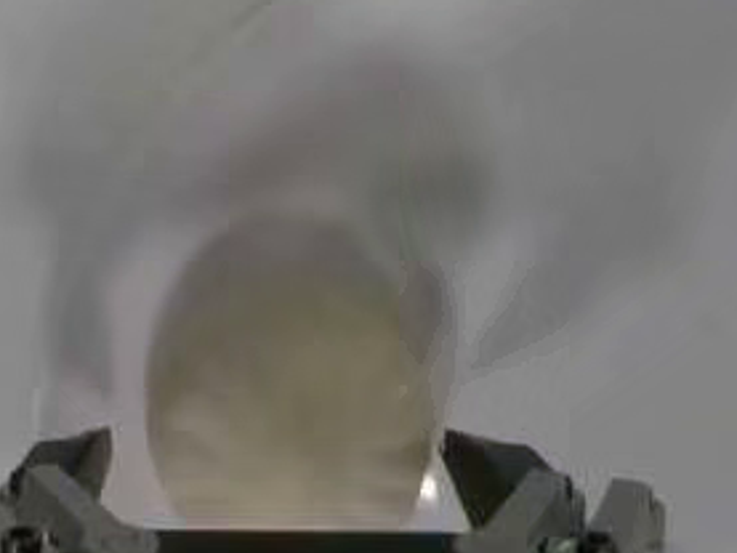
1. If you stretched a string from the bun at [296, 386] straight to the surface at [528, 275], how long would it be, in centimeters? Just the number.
7.5
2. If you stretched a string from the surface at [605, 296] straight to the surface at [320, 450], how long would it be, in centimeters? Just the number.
9.5
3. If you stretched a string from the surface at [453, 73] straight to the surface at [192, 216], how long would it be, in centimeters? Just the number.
8.4
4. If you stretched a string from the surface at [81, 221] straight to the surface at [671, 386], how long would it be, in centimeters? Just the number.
18.1
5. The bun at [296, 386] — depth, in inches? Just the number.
9.8
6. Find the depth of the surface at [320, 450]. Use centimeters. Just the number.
24.9
